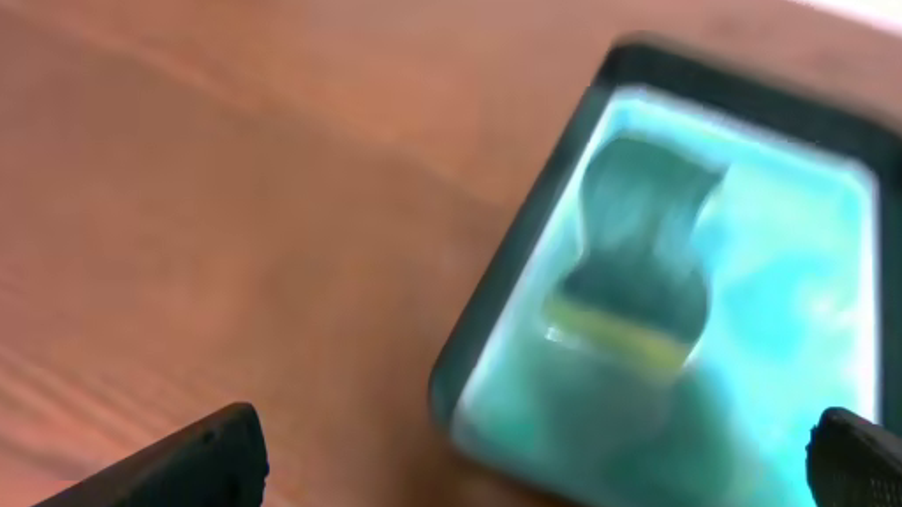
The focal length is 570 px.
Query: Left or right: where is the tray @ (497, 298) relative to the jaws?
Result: Should be left.
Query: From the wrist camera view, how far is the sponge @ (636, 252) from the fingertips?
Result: About 176 millimetres.
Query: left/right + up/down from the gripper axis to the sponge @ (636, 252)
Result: It's 45 millimetres right and 50 millimetres down in the gripper's frame.
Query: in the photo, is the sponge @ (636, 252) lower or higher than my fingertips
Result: The sponge @ (636, 252) is higher in the photo.
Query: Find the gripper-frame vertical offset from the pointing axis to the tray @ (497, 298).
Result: The gripper's vertical error to the tray @ (497, 298), expressed in its own frame, is 68 millimetres down.
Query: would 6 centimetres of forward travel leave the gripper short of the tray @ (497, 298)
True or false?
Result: True.
